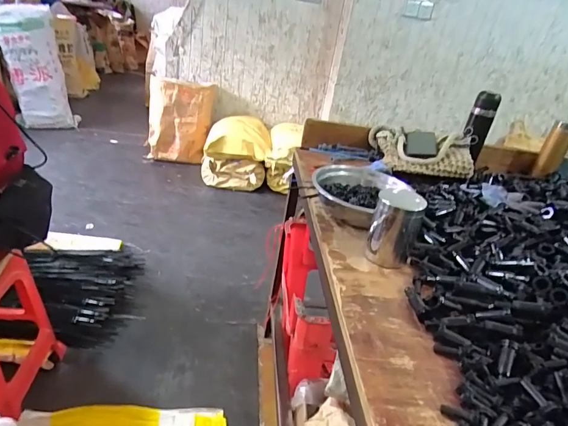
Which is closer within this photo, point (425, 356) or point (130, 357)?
point (425, 356)

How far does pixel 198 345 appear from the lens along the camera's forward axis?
139.5 centimetres

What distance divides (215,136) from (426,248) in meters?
1.75

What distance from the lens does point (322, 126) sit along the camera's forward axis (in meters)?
1.14

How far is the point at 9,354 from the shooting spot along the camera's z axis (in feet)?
3.91

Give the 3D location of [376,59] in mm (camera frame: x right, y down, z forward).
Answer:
(564, -939, 2436)

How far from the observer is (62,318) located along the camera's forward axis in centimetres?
131.7

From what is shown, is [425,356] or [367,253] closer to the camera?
[425,356]

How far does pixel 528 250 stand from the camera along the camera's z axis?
72.5 cm

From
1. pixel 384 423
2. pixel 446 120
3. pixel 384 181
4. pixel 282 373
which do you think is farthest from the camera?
pixel 446 120

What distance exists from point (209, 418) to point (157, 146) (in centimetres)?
179.3

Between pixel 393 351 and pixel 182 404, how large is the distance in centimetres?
94.6

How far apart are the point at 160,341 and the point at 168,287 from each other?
253 millimetres

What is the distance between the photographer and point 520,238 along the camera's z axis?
75.1cm

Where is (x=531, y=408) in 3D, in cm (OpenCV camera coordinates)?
(27.2, 21.5, 44.4)

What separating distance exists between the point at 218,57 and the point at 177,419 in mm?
2189

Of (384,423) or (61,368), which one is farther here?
(61,368)

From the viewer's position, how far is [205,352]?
4.532 feet

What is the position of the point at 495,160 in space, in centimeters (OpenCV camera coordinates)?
(61.2, -15.2, 117.1)

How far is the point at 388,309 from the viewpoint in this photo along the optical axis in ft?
1.94

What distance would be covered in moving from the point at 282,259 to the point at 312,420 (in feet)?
1.46

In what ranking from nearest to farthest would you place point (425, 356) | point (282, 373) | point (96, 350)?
point (425, 356), point (282, 373), point (96, 350)

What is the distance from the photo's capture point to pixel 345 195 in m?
0.84
